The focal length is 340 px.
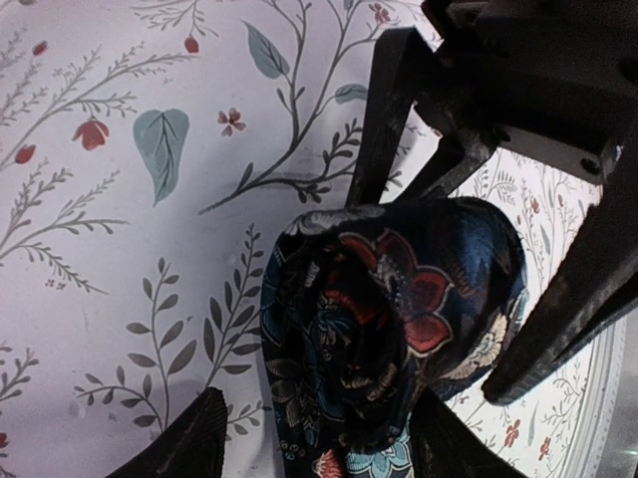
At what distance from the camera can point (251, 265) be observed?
110 millimetres

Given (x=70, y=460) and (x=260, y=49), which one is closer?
(x=70, y=460)

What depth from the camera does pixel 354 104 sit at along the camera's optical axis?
144 mm

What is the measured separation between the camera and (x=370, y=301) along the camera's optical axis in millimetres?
75

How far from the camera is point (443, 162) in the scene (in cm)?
12.7

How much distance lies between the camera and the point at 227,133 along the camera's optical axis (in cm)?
11.4

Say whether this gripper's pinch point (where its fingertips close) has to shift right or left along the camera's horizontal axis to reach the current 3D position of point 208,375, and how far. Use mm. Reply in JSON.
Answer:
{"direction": "left", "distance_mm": 34}

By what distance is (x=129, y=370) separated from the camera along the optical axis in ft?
0.281

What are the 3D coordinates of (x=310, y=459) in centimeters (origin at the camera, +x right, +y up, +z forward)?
(-0.2, -7.4, 9.5)

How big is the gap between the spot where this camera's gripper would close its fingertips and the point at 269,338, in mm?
26

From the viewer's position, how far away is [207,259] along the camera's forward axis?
10.4cm

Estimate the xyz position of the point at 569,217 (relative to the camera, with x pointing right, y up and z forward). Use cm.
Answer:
(22.0, 1.5, 23.9)

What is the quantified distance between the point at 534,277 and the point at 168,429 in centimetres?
21.8

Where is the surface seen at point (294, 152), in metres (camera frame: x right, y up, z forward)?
(-0.008, 0.031, 0.125)

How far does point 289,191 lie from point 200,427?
0.270ft

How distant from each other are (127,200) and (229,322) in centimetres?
5.0

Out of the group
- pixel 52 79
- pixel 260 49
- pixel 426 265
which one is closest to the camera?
pixel 426 265

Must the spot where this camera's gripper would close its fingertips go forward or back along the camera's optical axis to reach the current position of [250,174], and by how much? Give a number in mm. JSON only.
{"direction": "forward", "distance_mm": 22}

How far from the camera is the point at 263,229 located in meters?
0.114

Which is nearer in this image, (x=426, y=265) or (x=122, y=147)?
(x=426, y=265)

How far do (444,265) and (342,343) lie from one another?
1.20 inches

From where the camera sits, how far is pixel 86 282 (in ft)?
0.278

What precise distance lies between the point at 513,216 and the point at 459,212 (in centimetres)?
14.3

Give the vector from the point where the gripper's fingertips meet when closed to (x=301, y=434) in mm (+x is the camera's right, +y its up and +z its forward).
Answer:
(-5, -12, 2)

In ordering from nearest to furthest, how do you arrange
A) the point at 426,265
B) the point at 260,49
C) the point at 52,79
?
the point at 426,265
the point at 52,79
the point at 260,49

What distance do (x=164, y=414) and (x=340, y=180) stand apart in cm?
10.5
